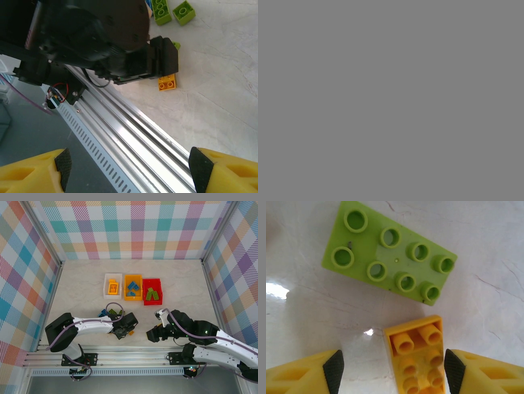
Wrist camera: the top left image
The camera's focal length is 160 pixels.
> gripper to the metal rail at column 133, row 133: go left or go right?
That's right.
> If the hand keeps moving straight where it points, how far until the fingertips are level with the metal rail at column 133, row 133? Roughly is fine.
20 cm along the approach axis.
